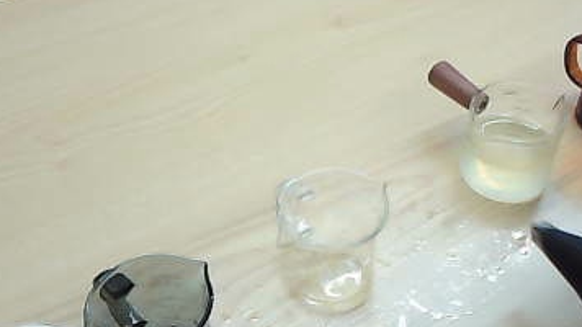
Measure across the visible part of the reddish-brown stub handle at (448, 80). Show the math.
True size ≈ 3.7 cm
Endpoints: (431, 68), (473, 97)
Size in the image = √((473 - 431)² + (97 - 68)²) = 51 px
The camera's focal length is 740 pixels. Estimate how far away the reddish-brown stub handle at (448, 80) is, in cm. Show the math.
Depth = focal length · true size / size in the image = 740 · 3.7 / 51 = 53.7 cm
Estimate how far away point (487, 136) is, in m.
0.49
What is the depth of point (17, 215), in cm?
46.8
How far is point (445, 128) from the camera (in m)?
0.54
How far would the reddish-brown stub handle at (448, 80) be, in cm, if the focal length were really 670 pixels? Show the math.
Depth = focal length · true size / size in the image = 670 · 3.7 / 51 = 48.6 cm
